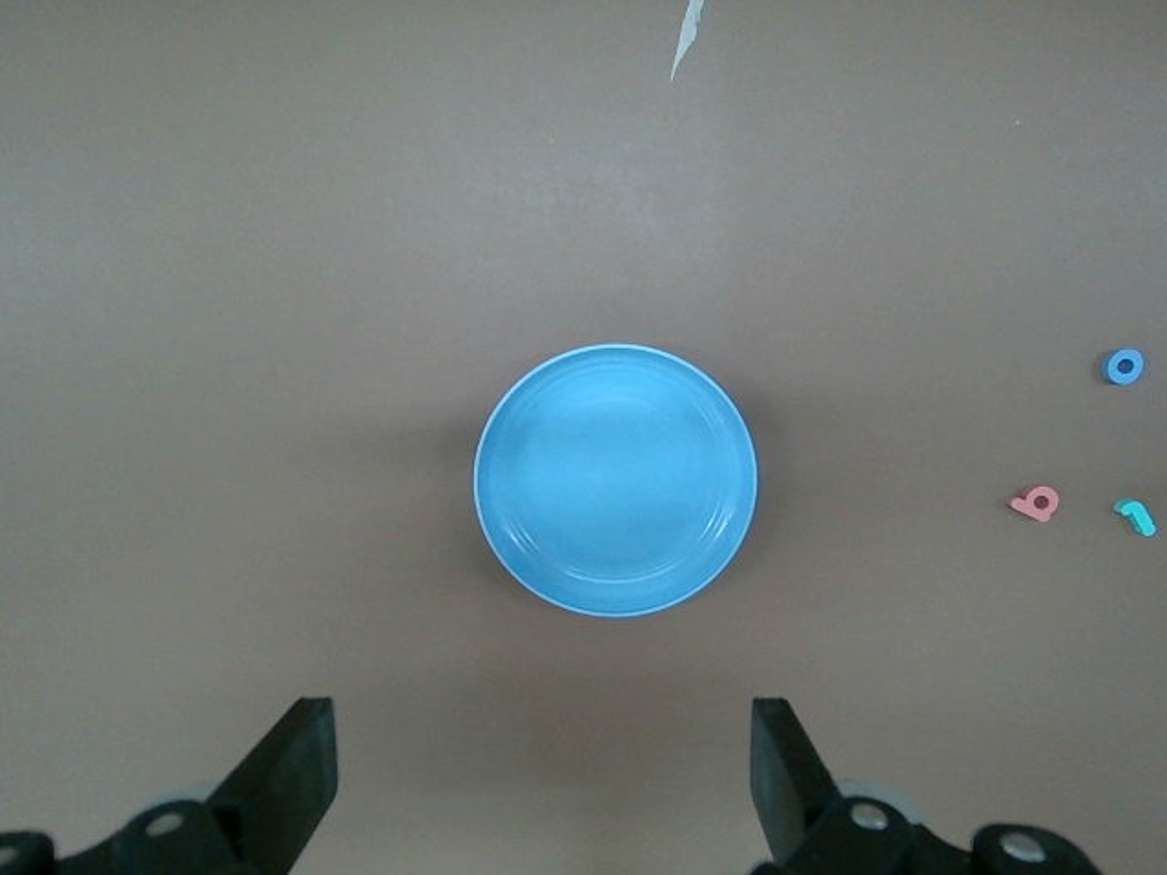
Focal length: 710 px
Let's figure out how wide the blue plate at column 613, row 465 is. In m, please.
0.196 m
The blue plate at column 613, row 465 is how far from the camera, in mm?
511 mm
